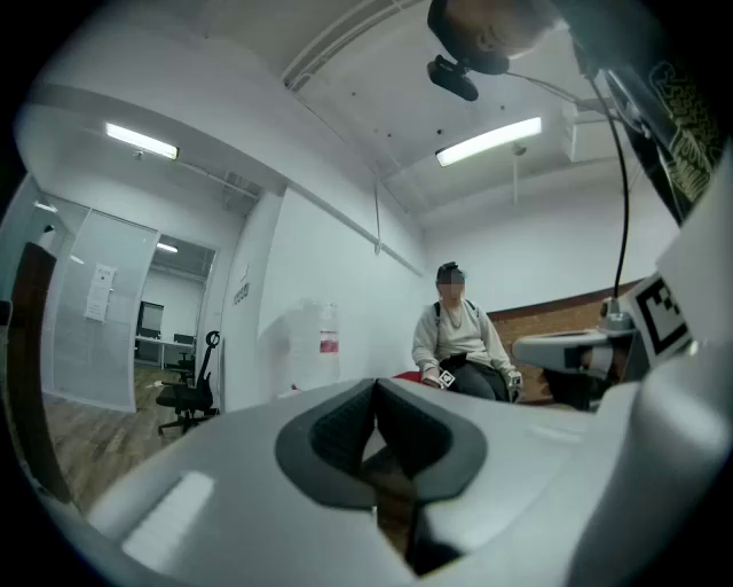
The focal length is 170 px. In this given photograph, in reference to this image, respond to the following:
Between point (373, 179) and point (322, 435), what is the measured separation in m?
2.405

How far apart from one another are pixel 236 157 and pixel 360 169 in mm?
1370

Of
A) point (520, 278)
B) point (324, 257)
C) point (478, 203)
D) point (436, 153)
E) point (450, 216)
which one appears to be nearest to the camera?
point (324, 257)

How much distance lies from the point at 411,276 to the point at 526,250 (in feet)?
5.461

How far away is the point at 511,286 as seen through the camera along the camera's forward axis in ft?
6.304

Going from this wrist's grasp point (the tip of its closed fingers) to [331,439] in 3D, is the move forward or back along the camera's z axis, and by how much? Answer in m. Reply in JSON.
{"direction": "back", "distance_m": 0.047}

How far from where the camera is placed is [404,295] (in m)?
2.058

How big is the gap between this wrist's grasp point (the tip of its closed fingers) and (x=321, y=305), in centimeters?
69.9

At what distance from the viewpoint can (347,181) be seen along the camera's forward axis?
1.497 m

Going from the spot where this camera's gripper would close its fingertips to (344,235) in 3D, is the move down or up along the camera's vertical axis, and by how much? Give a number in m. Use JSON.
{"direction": "up", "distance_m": 0.531}

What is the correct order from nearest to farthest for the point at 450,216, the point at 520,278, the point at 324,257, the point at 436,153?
the point at 324,257
the point at 436,153
the point at 520,278
the point at 450,216

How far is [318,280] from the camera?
1.105 meters

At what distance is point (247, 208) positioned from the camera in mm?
2308

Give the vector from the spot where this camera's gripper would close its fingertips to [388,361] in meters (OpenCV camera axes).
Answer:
(0.176, 0.590, 1.434)

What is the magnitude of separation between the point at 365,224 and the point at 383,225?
0.333 metres

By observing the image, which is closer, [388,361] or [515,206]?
[388,361]

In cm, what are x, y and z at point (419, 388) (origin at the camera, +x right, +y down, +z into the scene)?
(2.9, 5.4, 8.9)

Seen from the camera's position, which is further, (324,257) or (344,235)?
(344,235)

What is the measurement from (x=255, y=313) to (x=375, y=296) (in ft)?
3.310

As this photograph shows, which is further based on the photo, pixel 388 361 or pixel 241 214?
pixel 241 214

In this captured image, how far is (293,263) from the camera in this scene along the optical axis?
3.211ft

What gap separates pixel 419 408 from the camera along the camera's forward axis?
0.067 metres

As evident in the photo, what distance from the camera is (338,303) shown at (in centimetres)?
120.4

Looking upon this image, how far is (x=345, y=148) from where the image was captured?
1.594 metres

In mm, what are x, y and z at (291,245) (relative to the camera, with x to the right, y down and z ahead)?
(-474, -288, 982)

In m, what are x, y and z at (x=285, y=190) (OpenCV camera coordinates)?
(-0.567, -0.696, 1.009)

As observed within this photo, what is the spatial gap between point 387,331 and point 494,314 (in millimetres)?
1665
